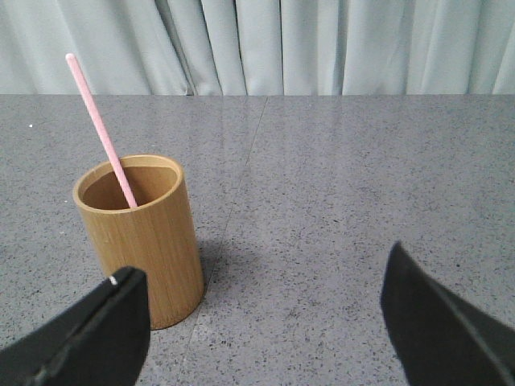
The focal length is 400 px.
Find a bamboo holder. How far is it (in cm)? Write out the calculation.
Pixel: (145, 237)
Endpoints: (99, 259), (191, 222)
Span in the image = sqrt((191 - 99)^2 + (259 - 222)^2) = 99 px
Physical span ≈ 7.5 cm
Depth = focal length * physical span / span in the image = 400 * 7.5 / 99 = 30.3 cm
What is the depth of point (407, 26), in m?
0.67
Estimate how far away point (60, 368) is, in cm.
7.0
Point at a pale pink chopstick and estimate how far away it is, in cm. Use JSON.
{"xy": [103, 133], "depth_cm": 32.1}
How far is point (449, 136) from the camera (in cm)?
58.8
